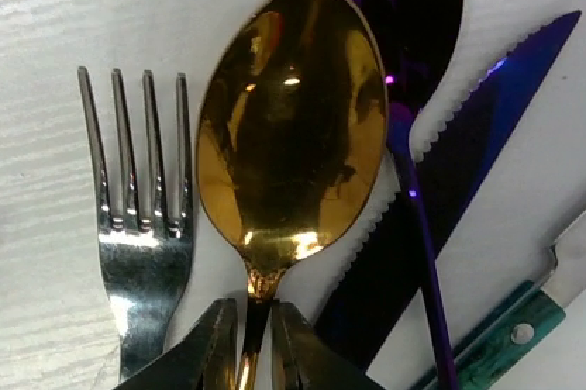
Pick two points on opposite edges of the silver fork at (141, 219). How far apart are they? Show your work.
Physical size ≈ 2.4 cm
Edge pixels: (97, 225), (192, 214)
Apparent size = √((192 - 97)² + (225 - 214)²) = 96 px
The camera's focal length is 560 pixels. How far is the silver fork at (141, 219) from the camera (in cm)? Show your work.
Depth = focal length × physical size / apparent size = 560 × 2.4 / 96 = 14.0 cm
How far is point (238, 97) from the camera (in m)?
0.123
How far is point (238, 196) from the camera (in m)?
0.129
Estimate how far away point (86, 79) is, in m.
0.128
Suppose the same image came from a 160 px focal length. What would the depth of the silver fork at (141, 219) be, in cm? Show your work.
Depth = focal length × physical size / apparent size = 160 × 2.4 / 96 = 4.0 cm
